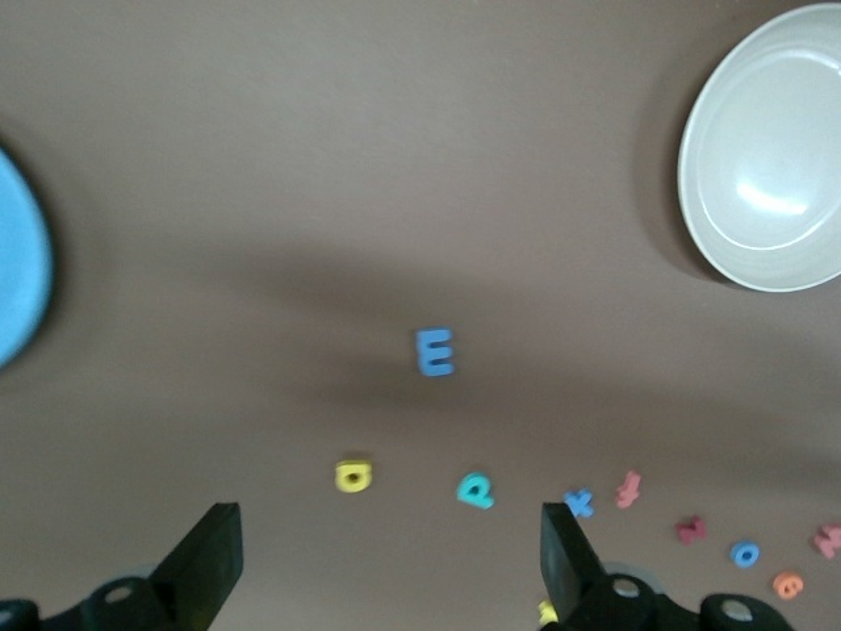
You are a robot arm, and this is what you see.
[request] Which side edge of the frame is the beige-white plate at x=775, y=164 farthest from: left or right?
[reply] left
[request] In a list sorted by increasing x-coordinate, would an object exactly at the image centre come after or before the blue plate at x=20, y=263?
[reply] after
